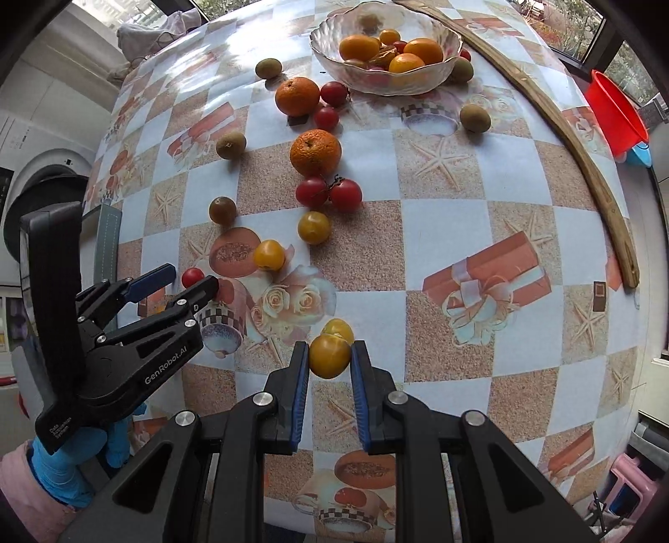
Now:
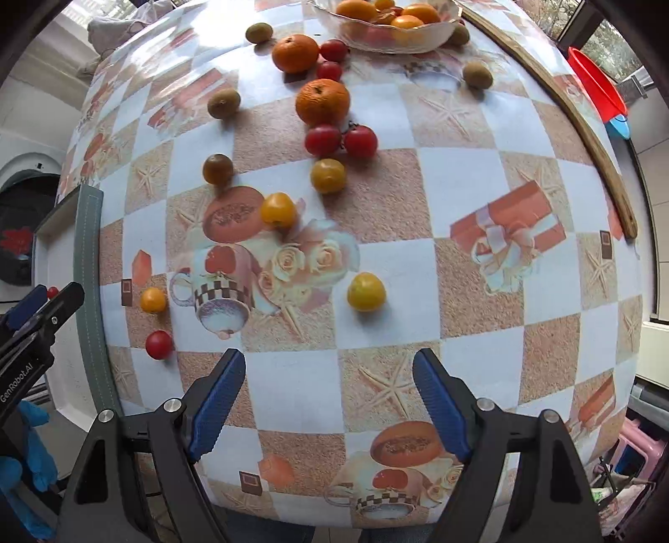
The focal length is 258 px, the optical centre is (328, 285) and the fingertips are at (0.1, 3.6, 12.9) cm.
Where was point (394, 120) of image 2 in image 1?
[384, 169]
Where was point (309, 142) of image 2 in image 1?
[299, 194]
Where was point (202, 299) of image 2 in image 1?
[205, 322]
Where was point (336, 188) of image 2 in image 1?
[319, 240]
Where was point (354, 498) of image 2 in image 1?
[318, 508]
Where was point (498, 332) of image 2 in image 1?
[463, 381]
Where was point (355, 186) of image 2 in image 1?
[339, 237]
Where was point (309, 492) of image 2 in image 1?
[279, 496]
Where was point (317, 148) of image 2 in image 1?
[305, 200]
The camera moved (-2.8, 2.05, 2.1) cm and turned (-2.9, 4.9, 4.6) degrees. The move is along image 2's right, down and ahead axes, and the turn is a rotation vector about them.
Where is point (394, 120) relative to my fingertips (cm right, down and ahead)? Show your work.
Match in image 1: (384, 169)
Lens distortion: too large to triangulate
Depth by eye ≈ 14.9 cm
Right of the camera ≈ 4.7 cm
Down from the camera ≈ -11.6 cm
Offset = (right, down, depth) − fingertips = (4.7, -11.6, 14.9) − (0.1, 3.6, 12.9) = (4.6, -15.2, 2.0) cm
Between the fingers? no
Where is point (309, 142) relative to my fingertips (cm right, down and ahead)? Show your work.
Match in image 1: (299, 194)
Lens distortion: significant, but it mostly cancels in the depth
With the camera's turn undone = (299, 194) rotated by (2.9, -4.9, -4.6) degrees = (268, 181)
Shift in x = 268 − 309 = -41 px
Pixels from centre = 268 − 328 = -60 px
Depth = (focal length × move right − pixels from centre × move ahead) ÷ shift = (258 × (-2.8) − (-60) × 2.1) ÷ (-41) = (-722.4 − (-126)) ÷ (-41) = -596.4 ÷ (-41) = 14.5 cm
Right of the camera ≈ -1.2 cm
Down from the camera ≈ -9.1 cm
Offset = (right, down, depth) − fingertips = (-1.2, -9.1, 14.5) − (0.1, 3.6, 12.9) = (-1.3, -12.7, 1.6) cm
Between the fingers? no
